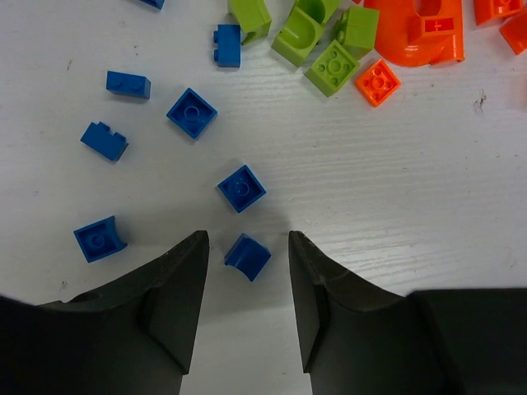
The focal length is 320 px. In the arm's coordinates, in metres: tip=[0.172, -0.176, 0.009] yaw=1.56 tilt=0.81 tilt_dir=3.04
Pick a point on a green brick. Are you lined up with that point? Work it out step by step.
Green brick: at (251, 14)
Going straight down, the gripper lands at: (252, 236)
Offset right in the image: about 0.000 m
Offset up in the image: about 0.094 m
Image right, in the arm's axes = (cos(yaw), sin(yaw)) = (cos(1.56), sin(1.56)) = (0.011, 1.000)
Image up, in the arm's axes = (-sin(yaw), cos(yaw)) = (-1.000, 0.011)
Move = offset right * image right + offset up * image up = 0.000 * (0.011, 1.000) + 0.094 * (-1.000, 0.011) = (-0.094, 0.001) m
Goal = tip + move = (0.172, -0.176) + (-0.094, 0.001) = (0.078, -0.175) m
Distance to move = sqrt((-0.094)^2 + 0.001^2) = 0.094 m
Lined up (within 0.02 m)? 0.094 >= 0.02, so no
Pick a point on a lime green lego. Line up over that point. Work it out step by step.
Lime green lego: at (335, 66)
Going straight down, the gripper lands at: (252, 236)
Offset right in the image: about 0.036 m
Offset up in the image: about 0.076 m
Image right, in the arm's axes = (cos(yaw), sin(yaw)) = (cos(1.56), sin(1.56)) = (0.011, 1.000)
Image up, in the arm's axes = (-sin(yaw), cos(yaw)) = (-1.000, 0.011)
Move = offset right * image right + offset up * image up = 0.036 * (0.011, 1.000) + 0.076 * (-1.000, 0.011) = (-0.076, 0.037) m
Goal = tip + move = (0.172, -0.176) + (-0.076, 0.037) = (0.096, -0.139) m
Distance to move = sqrt((-0.076)^2 + 0.037^2) = 0.085 m
Already lined up (within 0.02 m)? 0.085 >= 0.02, so no
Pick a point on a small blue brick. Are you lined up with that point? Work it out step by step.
Small blue brick: at (100, 242)
Going straight down, the gripper lands at: (252, 236)
Offset right in the image: about -0.068 m
Offset up in the image: about 0.000 m
Image right, in the arm's axes = (cos(yaw), sin(yaw)) = (cos(1.56), sin(1.56)) = (0.011, 1.000)
Image up, in the arm's axes = (-sin(yaw), cos(yaw)) = (-1.000, 0.011)
Move = offset right * image right + offset up * image up = -0.068 * (0.011, 1.000) + 0.000 * (-1.000, 0.011) = (-0.001, -0.068) m
Goal = tip + move = (0.172, -0.176) + (-0.001, -0.068) = (0.171, -0.244) m
Distance to move = sqrt((-0.001)^2 + (-0.068)^2) = 0.068 m
Lined up (within 0.02 m)? 0.068 >= 0.02, so no
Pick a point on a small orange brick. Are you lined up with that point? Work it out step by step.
Small orange brick: at (377, 82)
Going straight down, the gripper lands at: (252, 236)
Offset right in the image: about 0.059 m
Offset up in the image: about 0.073 m
Image right, in the arm's axes = (cos(yaw), sin(yaw)) = (cos(1.56), sin(1.56)) = (0.011, 1.000)
Image up, in the arm's axes = (-sin(yaw), cos(yaw)) = (-1.000, 0.011)
Move = offset right * image right + offset up * image up = 0.059 * (0.011, 1.000) + 0.073 * (-1.000, 0.011) = (-0.072, 0.060) m
Goal = tip + move = (0.172, -0.176) + (-0.072, 0.060) = (0.100, -0.116) m
Distance to move = sqrt((-0.072)^2 + 0.060^2) = 0.094 m
Lined up (within 0.02 m)? 0.094 >= 0.02, so no
